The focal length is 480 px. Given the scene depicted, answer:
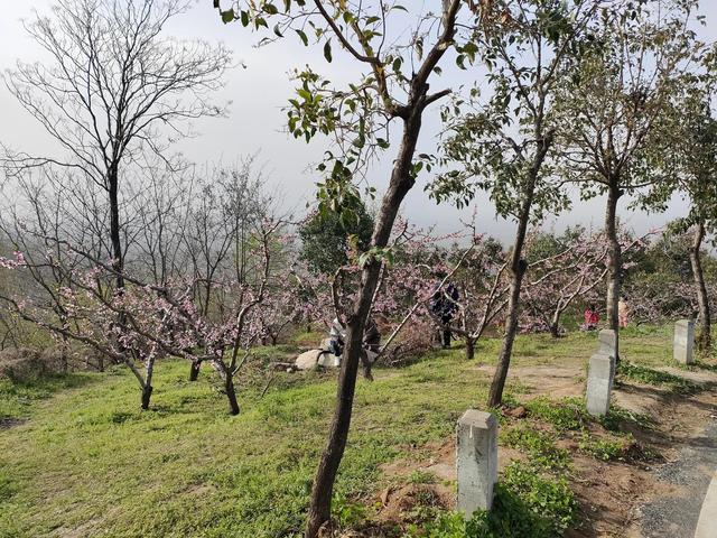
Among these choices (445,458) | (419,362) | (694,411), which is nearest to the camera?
(445,458)

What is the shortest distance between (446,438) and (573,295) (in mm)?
9622

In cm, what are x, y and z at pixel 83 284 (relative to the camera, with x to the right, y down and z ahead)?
(-565, 31, 990)

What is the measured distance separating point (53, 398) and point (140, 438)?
625cm

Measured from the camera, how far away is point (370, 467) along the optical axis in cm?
567

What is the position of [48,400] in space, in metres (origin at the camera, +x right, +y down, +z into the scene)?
(-8.00, 3.40, 12.45)

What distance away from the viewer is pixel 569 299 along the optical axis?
1451 cm

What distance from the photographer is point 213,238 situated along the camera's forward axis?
805 inches

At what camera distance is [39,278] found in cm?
1648

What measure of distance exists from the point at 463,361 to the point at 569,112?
21.4ft

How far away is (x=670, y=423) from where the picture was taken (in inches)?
288

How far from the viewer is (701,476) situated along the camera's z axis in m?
5.59

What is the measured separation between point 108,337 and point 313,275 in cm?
735

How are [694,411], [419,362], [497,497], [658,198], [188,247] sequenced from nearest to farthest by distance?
[497,497]
[694,411]
[658,198]
[419,362]
[188,247]

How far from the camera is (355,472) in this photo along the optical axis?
5500 mm

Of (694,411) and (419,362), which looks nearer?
(694,411)

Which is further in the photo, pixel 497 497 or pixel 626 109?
pixel 626 109

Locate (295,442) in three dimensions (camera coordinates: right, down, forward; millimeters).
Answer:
(-920, 2517, 7004)

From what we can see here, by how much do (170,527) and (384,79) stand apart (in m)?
4.71

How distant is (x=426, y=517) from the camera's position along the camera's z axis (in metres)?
4.32

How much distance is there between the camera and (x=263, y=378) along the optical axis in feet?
41.0

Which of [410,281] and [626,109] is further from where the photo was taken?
[410,281]

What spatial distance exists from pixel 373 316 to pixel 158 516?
30.2ft
